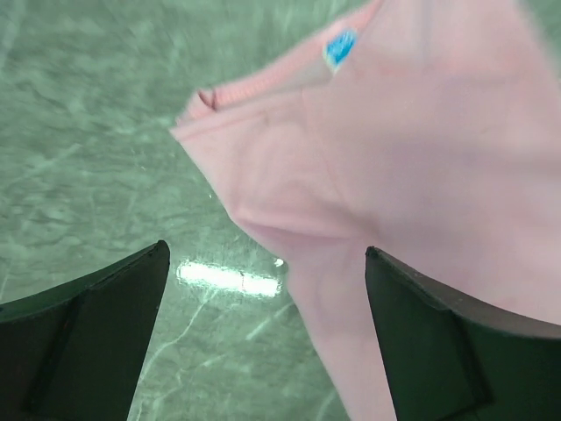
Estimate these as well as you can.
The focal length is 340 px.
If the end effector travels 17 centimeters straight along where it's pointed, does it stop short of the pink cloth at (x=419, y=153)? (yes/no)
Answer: no
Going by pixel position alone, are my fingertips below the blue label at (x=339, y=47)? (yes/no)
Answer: yes
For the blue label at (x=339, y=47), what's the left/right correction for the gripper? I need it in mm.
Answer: right: 44 millimeters
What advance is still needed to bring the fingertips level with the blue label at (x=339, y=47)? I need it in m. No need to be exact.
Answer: 0.15 meters
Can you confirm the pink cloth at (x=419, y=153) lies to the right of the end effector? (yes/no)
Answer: yes
